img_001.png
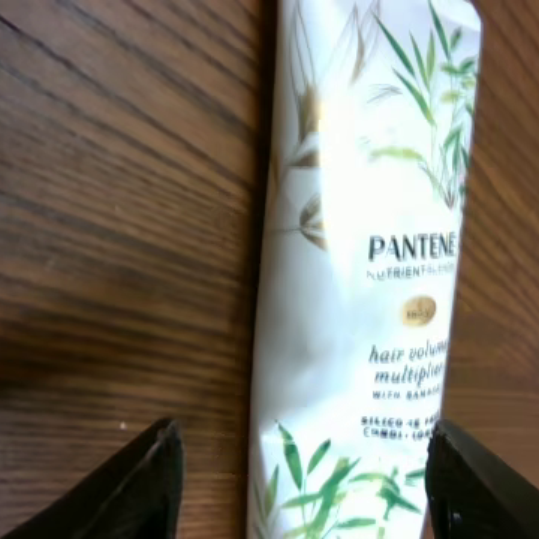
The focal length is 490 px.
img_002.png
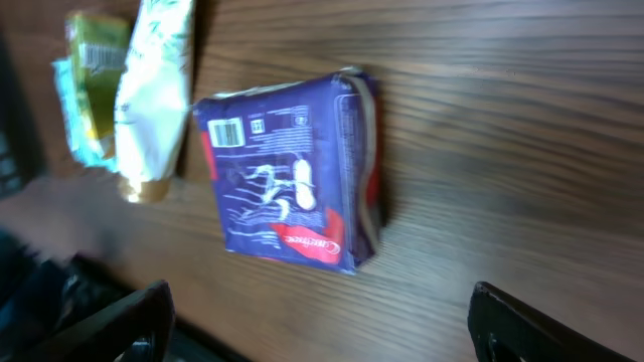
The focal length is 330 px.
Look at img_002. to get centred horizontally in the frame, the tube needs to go right.
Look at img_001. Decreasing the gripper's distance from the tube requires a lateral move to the right.
